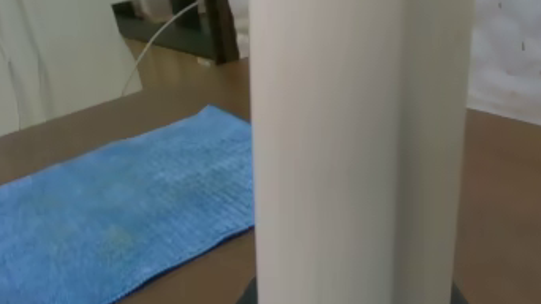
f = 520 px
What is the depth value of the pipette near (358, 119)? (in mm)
53 mm
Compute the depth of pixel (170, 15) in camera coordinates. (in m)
1.431 m
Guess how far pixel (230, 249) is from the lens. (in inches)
16.5 in
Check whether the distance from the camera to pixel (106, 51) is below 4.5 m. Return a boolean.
true
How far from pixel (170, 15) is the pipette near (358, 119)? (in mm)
1453 mm
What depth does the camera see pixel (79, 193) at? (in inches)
22.3 in
